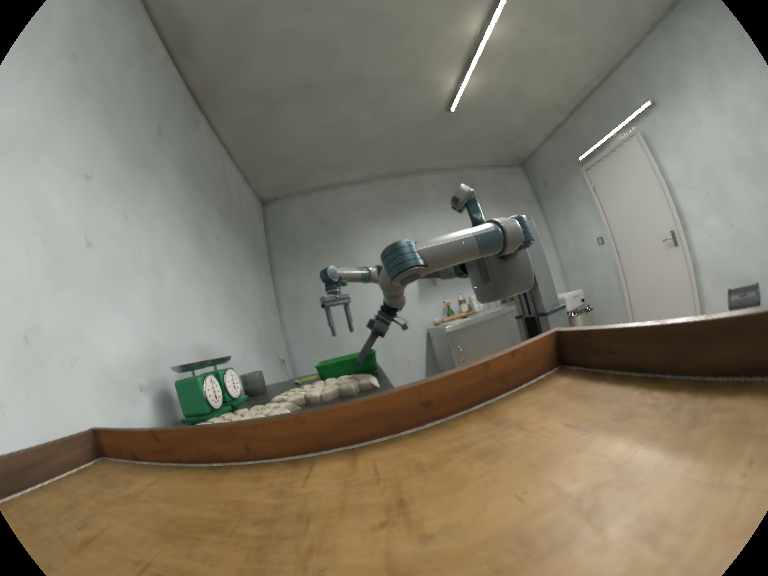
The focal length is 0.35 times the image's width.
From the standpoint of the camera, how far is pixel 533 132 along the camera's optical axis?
246.4 centimetres

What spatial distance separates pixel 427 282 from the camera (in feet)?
9.267

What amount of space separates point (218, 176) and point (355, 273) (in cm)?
132.7

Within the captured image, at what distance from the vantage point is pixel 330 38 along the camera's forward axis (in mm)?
1069

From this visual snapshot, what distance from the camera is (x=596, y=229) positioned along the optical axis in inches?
91.56

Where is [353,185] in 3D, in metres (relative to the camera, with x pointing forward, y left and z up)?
(2.910, 0.351, 1.178)

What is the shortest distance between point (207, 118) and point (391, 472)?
2.163 m

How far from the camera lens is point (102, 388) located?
392mm

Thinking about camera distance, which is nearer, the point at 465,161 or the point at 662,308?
the point at 662,308

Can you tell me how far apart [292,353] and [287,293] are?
619 millimetres

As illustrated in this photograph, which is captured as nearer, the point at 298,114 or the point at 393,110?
the point at 298,114

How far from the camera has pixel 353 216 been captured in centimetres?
285.0

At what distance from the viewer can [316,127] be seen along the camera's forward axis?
1865 millimetres

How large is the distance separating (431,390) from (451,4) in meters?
1.938

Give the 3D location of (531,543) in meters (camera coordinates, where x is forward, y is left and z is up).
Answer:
(0.093, -0.092, -0.160)

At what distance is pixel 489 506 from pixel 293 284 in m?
2.727

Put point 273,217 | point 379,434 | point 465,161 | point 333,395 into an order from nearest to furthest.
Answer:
point 379,434, point 333,395, point 273,217, point 465,161

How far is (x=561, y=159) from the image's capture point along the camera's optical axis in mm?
2506

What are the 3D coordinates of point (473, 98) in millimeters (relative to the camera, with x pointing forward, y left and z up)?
(1850, -787, 1665)

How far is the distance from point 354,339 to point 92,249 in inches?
93.12

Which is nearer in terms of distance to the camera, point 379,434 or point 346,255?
point 379,434

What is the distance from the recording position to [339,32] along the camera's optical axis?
1039mm

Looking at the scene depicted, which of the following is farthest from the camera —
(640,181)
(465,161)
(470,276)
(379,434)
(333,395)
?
(465,161)
